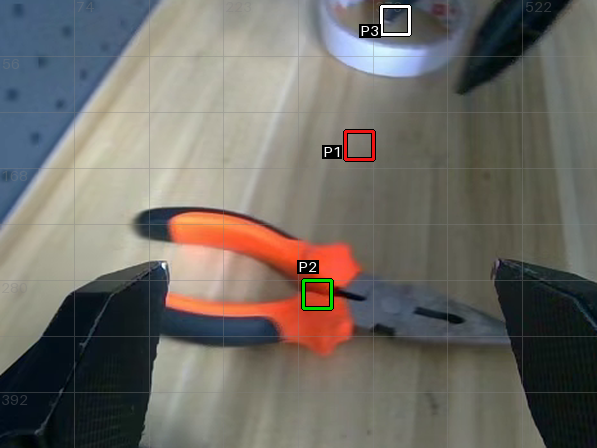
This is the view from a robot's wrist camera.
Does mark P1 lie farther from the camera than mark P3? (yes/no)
no
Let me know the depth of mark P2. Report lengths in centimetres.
Close to 17.6 cm.
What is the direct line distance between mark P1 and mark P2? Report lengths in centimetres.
It's about 9.3 cm.
